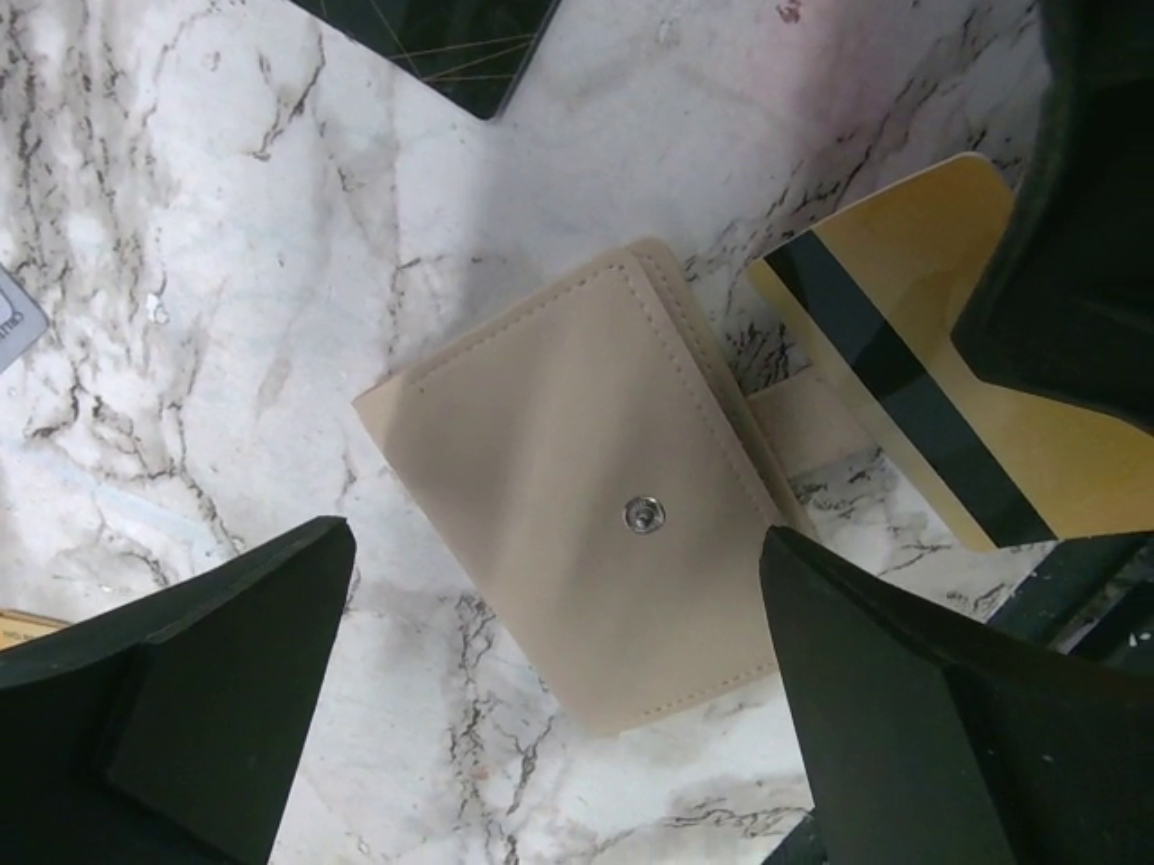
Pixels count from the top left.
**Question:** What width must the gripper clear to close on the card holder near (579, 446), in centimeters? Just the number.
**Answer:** 7.5

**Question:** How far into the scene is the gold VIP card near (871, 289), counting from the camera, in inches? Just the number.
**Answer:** 5.1

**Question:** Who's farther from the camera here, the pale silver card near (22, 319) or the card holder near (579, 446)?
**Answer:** pale silver card

